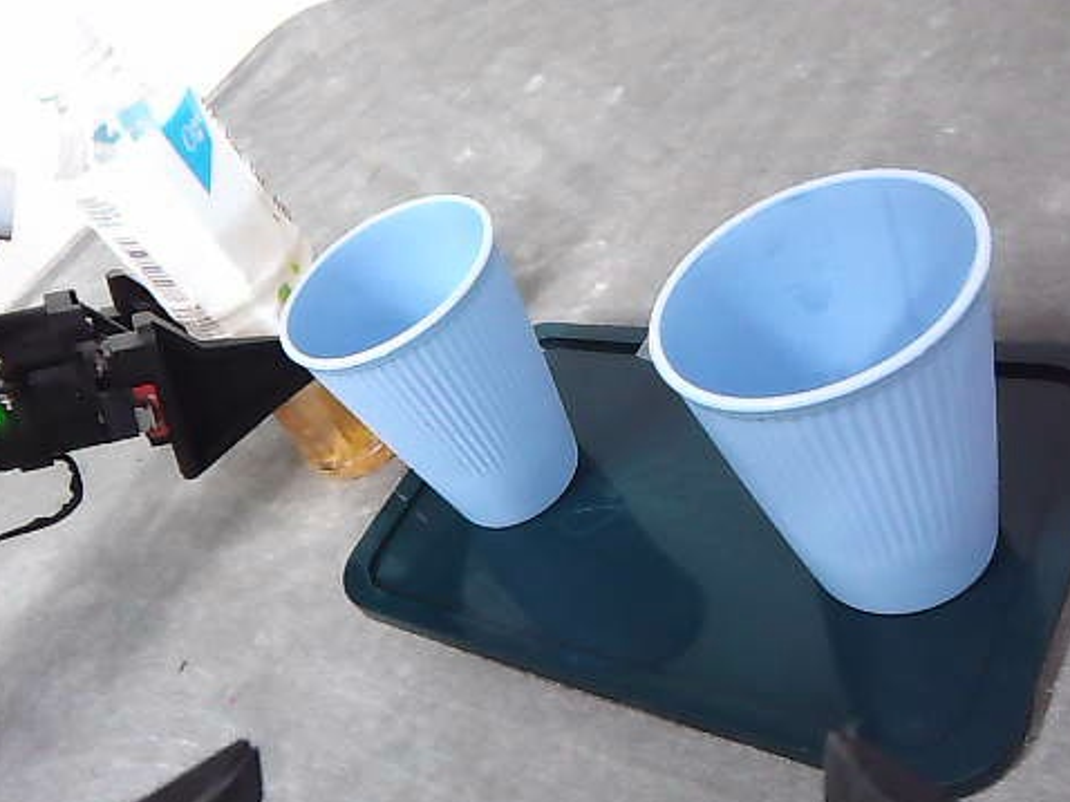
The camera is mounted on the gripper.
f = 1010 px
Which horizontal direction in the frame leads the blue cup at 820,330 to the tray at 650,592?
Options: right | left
left
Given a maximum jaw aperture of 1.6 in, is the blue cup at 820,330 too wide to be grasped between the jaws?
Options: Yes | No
Yes
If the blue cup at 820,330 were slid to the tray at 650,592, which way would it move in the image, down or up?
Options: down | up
down
